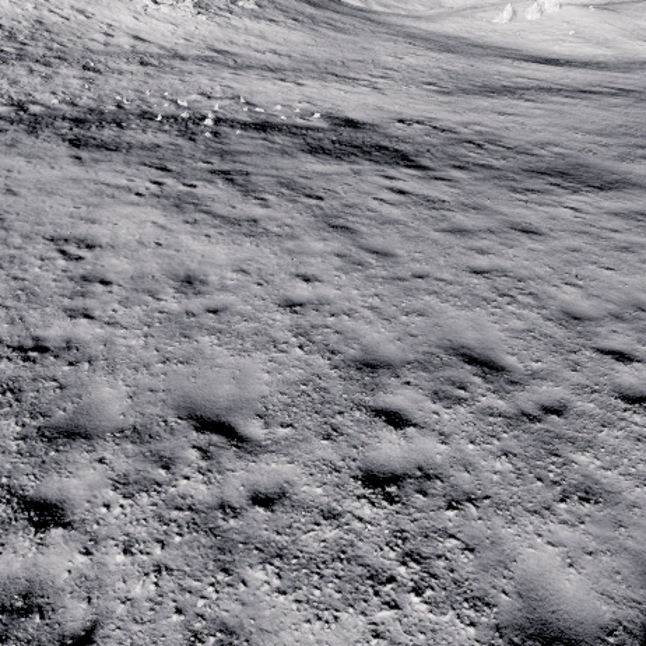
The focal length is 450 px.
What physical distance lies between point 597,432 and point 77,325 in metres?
8.21

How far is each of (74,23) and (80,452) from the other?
137 feet

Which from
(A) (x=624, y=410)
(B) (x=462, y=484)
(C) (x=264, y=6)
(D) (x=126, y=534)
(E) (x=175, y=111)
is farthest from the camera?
(C) (x=264, y=6)

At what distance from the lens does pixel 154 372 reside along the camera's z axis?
22.5ft

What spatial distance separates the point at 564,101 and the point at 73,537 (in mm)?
31568

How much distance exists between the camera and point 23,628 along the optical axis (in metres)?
4.02

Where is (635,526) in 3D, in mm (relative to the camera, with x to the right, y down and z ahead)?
(3479, 2264, 4493)

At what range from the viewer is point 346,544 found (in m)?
4.50

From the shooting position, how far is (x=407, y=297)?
338 inches

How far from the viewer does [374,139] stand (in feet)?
61.0

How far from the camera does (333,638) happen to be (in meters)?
3.78

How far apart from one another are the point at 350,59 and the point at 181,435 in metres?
38.1

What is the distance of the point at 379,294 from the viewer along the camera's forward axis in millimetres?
8666

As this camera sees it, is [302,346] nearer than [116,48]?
Yes

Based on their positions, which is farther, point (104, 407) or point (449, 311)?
point (449, 311)

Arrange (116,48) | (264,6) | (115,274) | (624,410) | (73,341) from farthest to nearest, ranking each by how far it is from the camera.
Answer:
1. (264,6)
2. (116,48)
3. (115,274)
4. (73,341)
5. (624,410)

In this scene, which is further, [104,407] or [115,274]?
[115,274]

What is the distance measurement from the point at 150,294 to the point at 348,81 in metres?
26.3

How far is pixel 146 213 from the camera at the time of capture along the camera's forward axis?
470 inches

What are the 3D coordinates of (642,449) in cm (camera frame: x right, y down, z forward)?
(419, 166, 536)

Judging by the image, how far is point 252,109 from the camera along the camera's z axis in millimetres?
22687

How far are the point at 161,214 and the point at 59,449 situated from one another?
24.6 ft

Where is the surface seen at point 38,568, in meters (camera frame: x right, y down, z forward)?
(-2.74, 2.41, 4.47)
